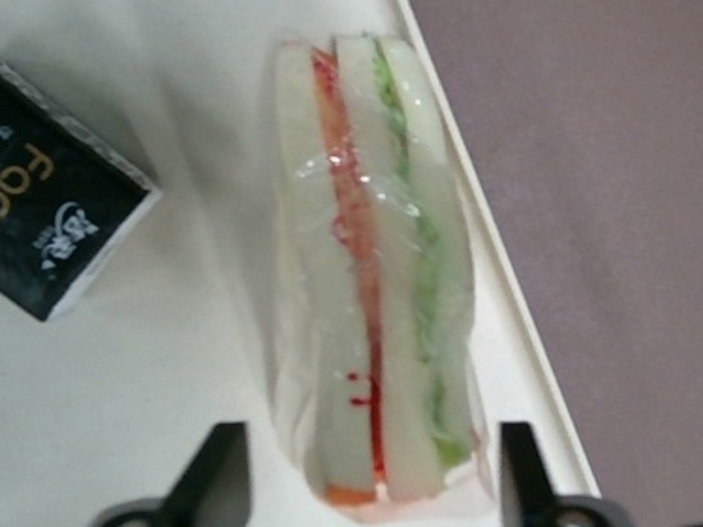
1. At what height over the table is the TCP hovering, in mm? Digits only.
110
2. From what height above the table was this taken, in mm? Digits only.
260
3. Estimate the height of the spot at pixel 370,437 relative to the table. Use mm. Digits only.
106
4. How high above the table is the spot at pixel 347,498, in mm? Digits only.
112
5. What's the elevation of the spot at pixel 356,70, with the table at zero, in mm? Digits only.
20
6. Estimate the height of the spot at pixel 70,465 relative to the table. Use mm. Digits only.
0
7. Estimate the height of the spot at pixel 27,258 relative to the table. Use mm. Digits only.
31
